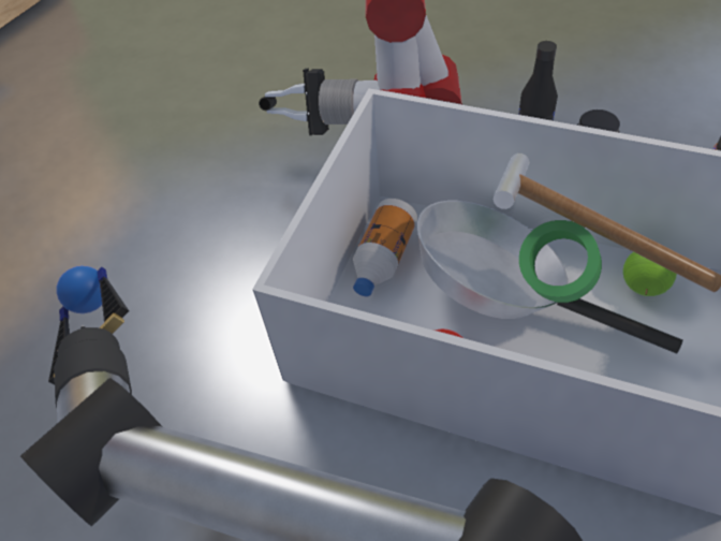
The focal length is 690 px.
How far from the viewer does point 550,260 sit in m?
1.052

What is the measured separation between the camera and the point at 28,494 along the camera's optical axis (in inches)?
35.94

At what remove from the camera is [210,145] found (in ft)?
4.345

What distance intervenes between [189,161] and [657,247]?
83.9cm

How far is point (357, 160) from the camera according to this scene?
1.042 m

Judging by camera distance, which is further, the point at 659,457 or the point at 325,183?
the point at 325,183

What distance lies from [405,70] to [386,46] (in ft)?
0.151

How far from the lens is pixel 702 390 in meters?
0.928

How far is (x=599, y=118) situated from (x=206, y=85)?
80.0 cm

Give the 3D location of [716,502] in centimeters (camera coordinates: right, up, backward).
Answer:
(42.3, -27.6, -80.8)

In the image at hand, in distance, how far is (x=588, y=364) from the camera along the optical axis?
38.01 inches

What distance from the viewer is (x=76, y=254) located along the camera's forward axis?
46.17 inches

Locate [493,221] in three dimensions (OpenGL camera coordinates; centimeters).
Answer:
(21.3, 7.9, -109.7)

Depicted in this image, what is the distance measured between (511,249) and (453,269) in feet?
0.465

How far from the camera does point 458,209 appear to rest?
3.545ft

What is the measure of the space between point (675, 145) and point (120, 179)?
943 mm

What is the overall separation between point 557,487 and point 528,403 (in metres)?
0.154

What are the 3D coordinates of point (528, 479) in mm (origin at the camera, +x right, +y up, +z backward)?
(215, -267, -873)

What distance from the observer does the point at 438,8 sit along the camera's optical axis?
156.6cm
